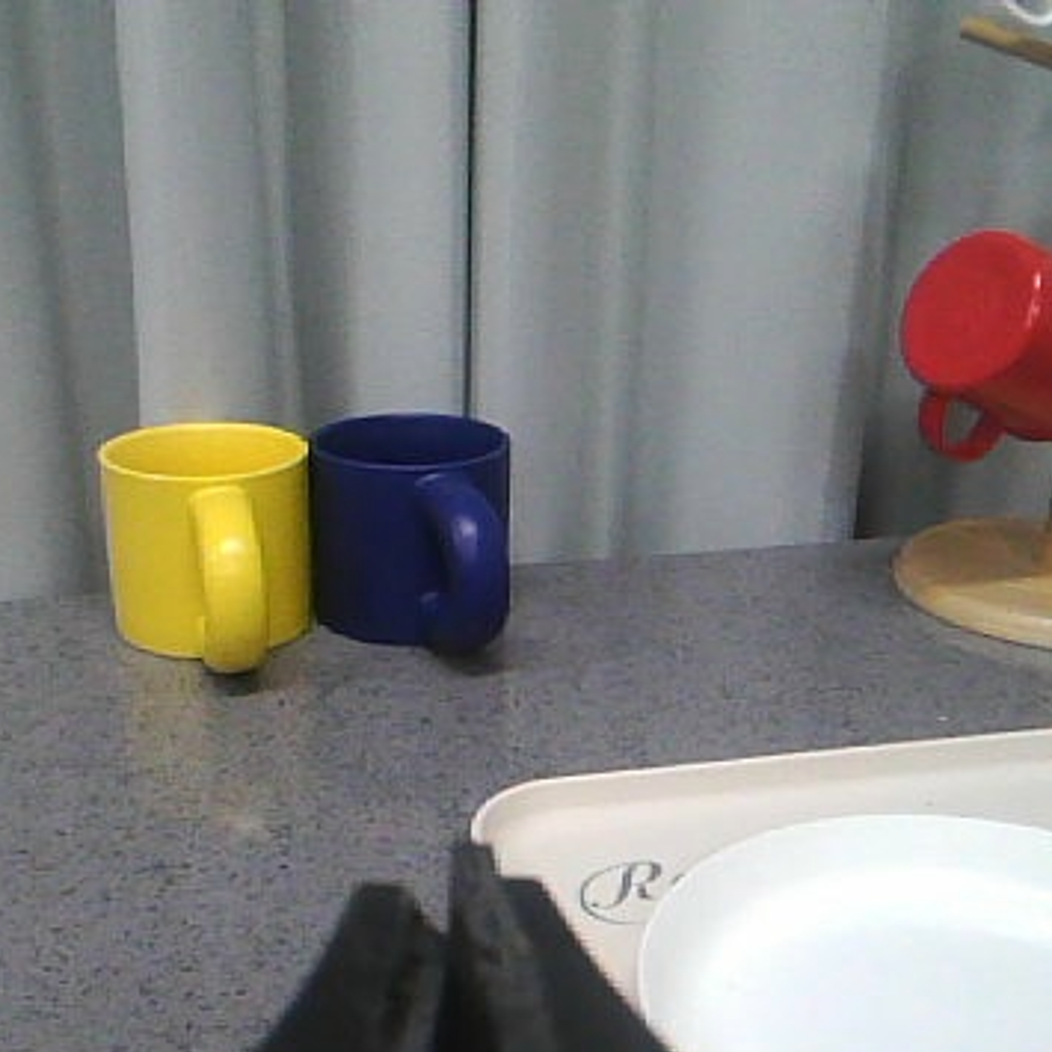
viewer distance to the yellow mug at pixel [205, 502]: 58 cm
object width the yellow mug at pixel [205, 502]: 8 cm
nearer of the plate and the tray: the plate
